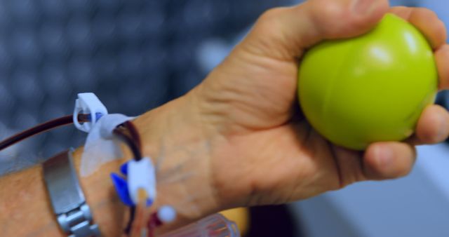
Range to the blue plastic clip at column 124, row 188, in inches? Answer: 14.3 inches
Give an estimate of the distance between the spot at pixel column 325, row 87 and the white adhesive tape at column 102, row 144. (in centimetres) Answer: 13.2 centimetres
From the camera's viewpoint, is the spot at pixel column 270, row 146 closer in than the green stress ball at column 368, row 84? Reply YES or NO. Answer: NO
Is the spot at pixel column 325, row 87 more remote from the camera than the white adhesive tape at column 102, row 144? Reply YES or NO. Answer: NO
